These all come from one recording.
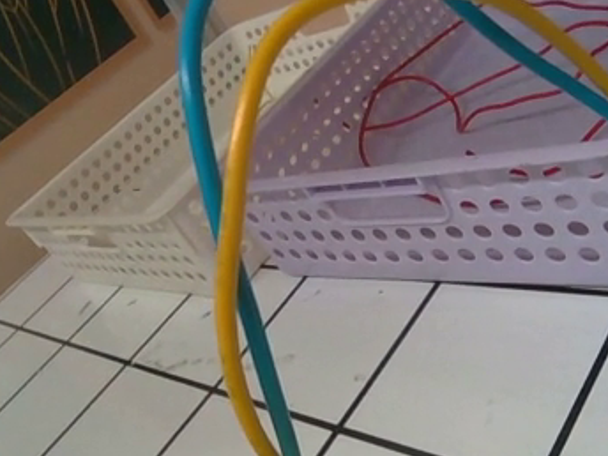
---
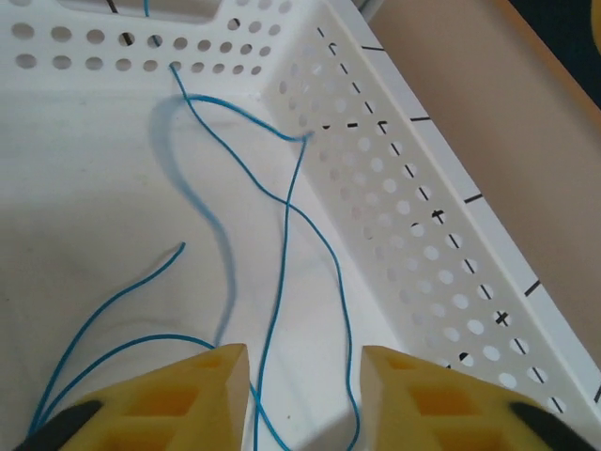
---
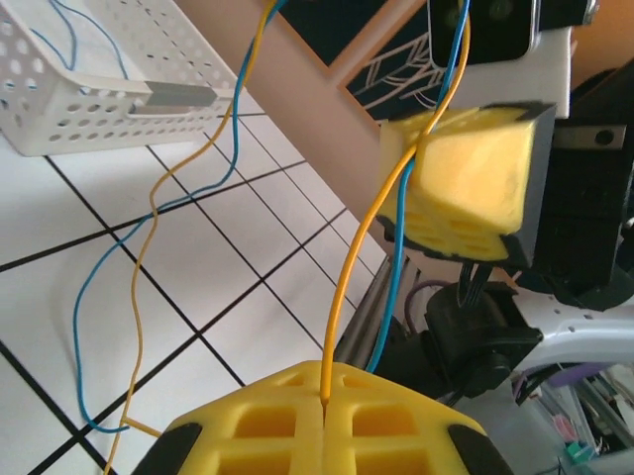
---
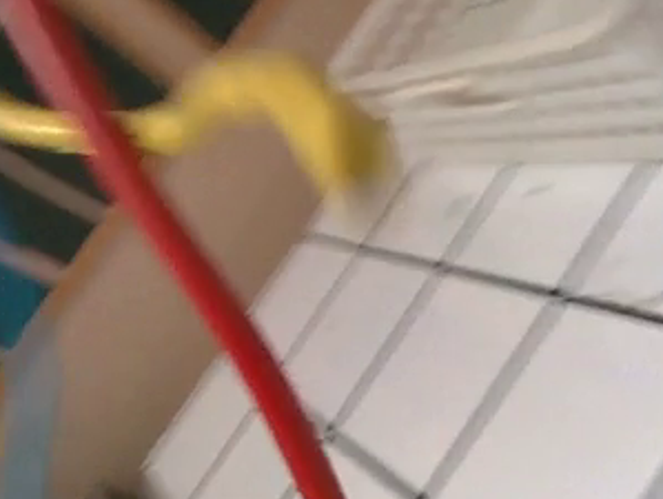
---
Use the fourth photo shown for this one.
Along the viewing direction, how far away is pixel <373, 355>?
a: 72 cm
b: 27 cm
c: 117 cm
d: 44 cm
d
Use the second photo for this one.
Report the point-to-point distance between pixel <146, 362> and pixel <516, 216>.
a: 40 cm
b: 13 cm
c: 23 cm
a
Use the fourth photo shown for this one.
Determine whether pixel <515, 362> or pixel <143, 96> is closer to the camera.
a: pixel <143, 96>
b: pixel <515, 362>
b
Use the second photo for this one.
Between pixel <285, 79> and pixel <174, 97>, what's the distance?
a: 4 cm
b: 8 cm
b
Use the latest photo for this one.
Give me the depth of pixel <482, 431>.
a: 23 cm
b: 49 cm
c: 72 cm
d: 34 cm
d
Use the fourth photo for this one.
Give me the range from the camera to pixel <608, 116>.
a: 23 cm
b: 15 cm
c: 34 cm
c
